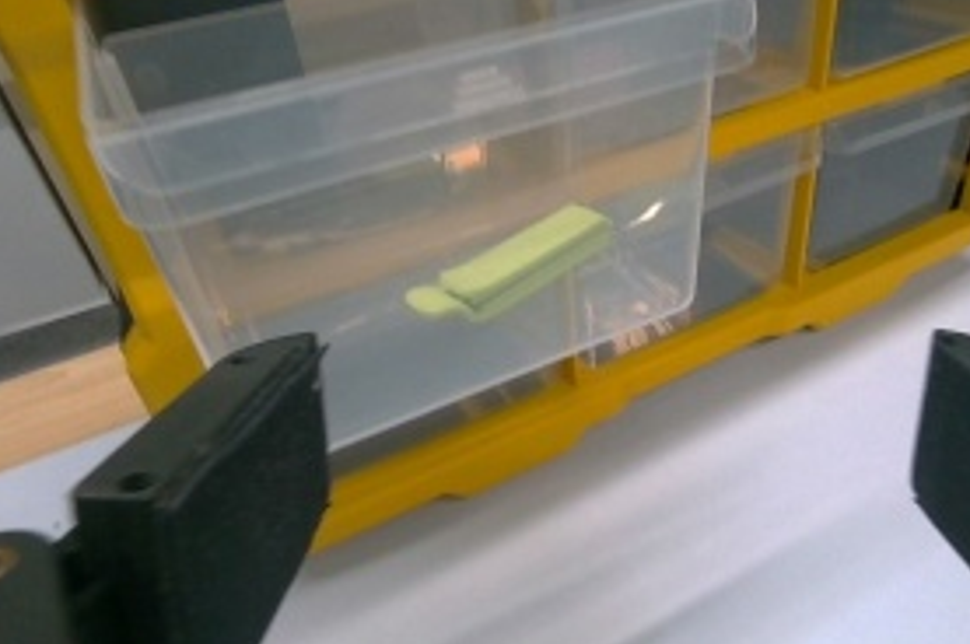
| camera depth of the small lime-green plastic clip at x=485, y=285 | 16 cm |
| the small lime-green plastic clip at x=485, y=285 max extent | 4 cm |
